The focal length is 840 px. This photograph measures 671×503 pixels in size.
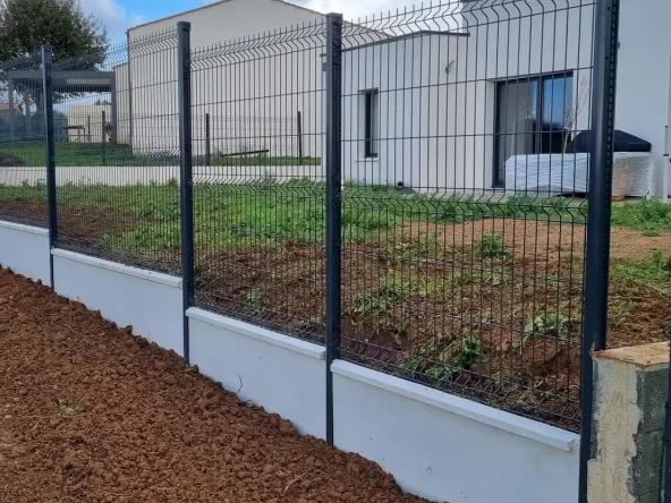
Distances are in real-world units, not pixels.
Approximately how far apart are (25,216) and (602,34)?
24.8 feet

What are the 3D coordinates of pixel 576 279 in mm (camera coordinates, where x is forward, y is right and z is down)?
(4385, 1228, 143)

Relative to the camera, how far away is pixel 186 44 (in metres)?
6.12

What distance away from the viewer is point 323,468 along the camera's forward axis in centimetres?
446

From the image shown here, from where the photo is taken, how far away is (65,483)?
4373 mm

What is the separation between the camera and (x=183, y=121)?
20.1 ft

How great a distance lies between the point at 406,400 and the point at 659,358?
1.32 m

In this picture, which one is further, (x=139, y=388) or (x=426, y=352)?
(x=139, y=388)

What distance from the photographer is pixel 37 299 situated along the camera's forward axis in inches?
324

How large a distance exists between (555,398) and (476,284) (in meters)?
0.93

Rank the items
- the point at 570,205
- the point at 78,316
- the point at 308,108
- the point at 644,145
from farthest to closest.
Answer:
the point at 644,145, the point at 78,316, the point at 308,108, the point at 570,205

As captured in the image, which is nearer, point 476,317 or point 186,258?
point 476,317

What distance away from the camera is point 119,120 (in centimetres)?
744

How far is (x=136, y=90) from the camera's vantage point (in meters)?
7.01

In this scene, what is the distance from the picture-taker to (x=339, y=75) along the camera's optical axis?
15.1ft

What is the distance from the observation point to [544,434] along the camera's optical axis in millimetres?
3446

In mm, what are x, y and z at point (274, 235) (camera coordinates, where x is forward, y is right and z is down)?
(5414, -394, -106)

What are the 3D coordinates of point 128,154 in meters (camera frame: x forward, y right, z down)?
(7.21, -1.79, -0.84)

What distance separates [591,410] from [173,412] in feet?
9.41

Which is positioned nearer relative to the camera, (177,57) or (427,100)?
(427,100)

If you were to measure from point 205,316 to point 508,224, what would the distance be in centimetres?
245

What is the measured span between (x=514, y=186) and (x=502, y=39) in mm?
837

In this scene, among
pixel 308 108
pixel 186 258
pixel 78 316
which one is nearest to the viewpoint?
pixel 308 108
